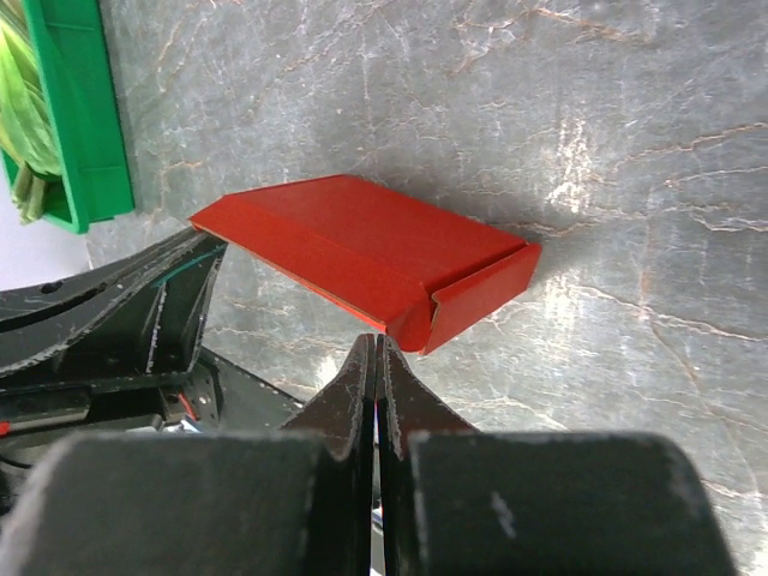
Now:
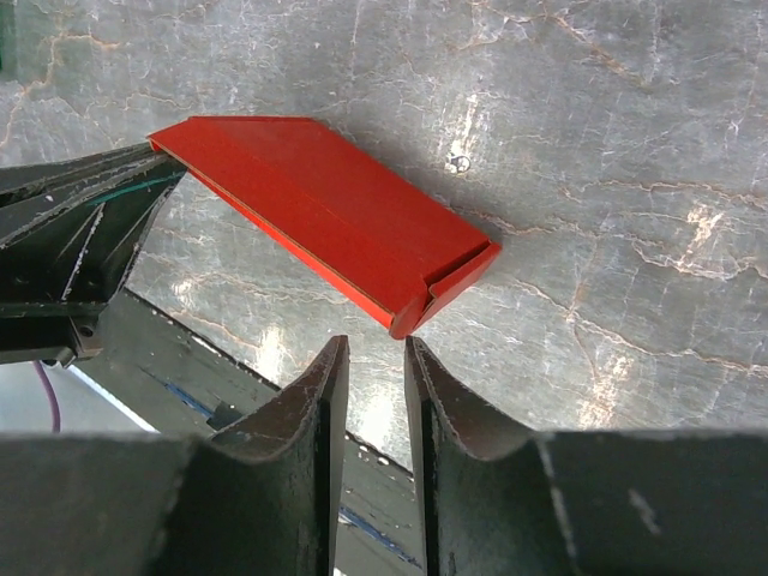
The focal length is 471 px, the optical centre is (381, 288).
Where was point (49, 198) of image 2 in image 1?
[120, 286]
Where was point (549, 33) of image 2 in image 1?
[535, 26]
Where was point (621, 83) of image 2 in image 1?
[623, 48]
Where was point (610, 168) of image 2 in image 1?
[638, 139]
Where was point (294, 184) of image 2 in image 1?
[311, 233]
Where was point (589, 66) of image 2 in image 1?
[584, 43]
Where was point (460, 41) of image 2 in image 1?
[455, 64]
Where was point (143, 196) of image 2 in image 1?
[197, 271]
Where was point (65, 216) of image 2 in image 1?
[134, 299]
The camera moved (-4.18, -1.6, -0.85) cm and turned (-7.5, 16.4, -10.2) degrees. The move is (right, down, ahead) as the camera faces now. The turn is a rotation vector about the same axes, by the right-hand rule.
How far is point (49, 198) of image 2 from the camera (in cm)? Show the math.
Match in image 1: (120, 286)
Lens distortion: small
Corrected for the turn = (120, 286) rotated by (7.5, -16.4, 10.2) degrees = (-91, 143)
Shift in x = -91 - 49 = -140 px
Pixels from centre = -91 - 381 = -472 px
Depth = (focal length * move right - pixels from centre * move ahead) / shift = (471 * (-4.18) - (-472) * (-0.85)) / (-140) = (-1968.78 - 401.2) / (-140) = -2369.98 / (-140) = 16.9 cm
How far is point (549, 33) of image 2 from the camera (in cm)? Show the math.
Match in image 1: (535, 26)
Lens distortion: small
Corrected for the turn = (535, 26) rotated by (7.5, -16.4, 10.2) degrees = (451, -19)
Shift in x = 451 - 549 = -98 px
Pixels from centre = 451 - 381 = 70 px
Depth = (focal length * move right - pixels from centre * move ahead) / shift = (471 * (-4.18) - 70 * (-0.85)) / (-98) = (-1968.78 - (-59.5)) / (-98) = -1909.28 / (-98) = 19.5 cm
